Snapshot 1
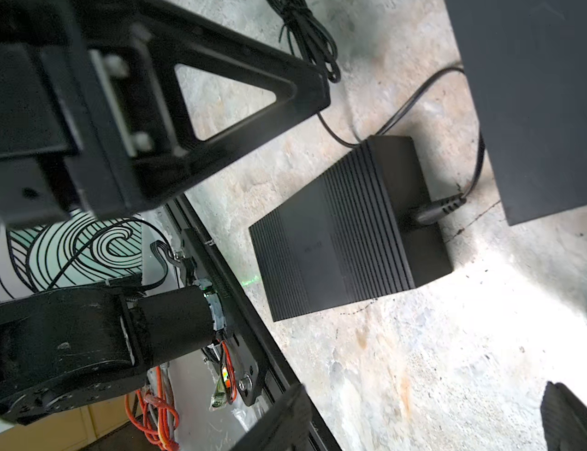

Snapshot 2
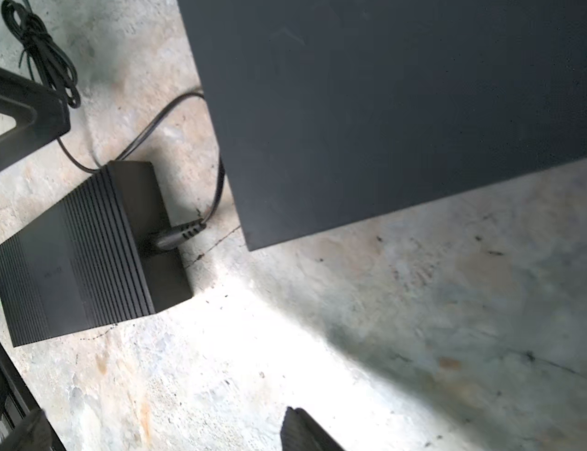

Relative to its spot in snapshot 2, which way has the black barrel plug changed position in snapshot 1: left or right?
Right.
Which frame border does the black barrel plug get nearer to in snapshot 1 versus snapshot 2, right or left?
Right.
